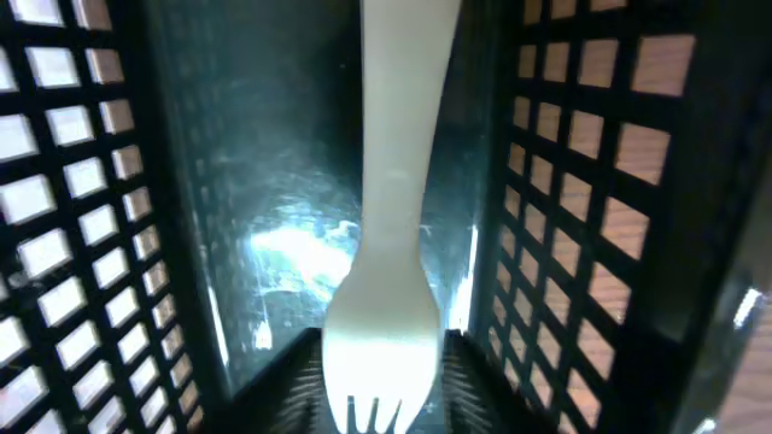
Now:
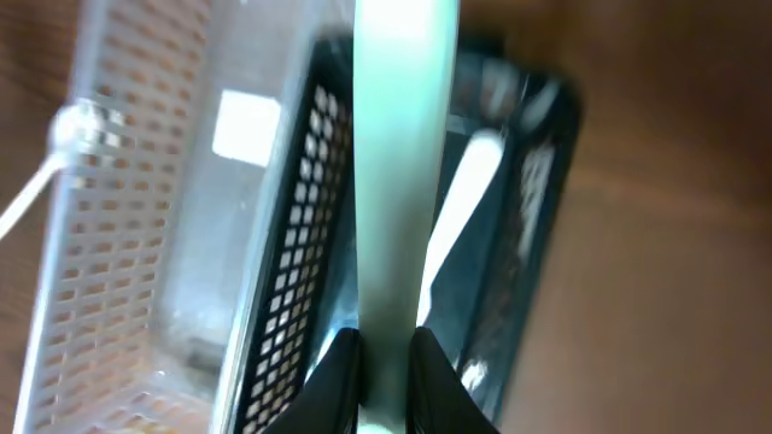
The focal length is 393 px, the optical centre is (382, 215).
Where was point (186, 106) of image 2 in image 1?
out of view
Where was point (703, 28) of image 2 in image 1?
out of view
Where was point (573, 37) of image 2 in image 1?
out of view
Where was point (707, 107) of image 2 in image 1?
out of view
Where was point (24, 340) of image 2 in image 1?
out of view
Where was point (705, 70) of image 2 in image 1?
out of view
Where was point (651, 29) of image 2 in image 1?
out of view
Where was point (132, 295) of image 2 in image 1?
out of view
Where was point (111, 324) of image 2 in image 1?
out of view
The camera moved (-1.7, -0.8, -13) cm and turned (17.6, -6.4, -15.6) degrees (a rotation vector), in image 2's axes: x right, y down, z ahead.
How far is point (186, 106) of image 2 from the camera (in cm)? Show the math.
In image 1: out of view, so can't triangulate
Estimated depth ≈ 26.8 cm
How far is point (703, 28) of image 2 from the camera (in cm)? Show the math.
In image 1: out of view, so can't triangulate
Estimated depth ≈ 22.5 cm
